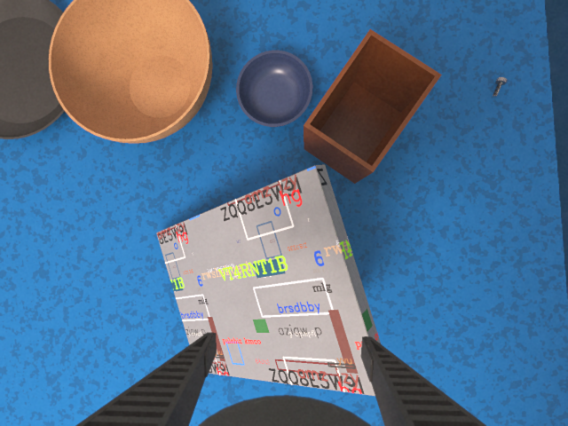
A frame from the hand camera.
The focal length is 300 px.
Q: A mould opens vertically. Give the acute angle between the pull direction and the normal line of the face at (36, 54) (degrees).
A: 0
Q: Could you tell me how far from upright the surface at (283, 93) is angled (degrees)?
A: 90
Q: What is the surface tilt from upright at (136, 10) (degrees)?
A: 31
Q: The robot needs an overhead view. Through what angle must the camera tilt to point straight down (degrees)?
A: 4
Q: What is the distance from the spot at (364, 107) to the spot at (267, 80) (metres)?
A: 0.111
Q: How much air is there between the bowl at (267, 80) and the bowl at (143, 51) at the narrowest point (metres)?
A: 0.027
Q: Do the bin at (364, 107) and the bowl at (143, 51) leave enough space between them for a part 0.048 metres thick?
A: yes
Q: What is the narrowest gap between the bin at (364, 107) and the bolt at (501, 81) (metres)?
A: 0.090
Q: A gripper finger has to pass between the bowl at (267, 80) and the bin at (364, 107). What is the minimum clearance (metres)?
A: 0.019
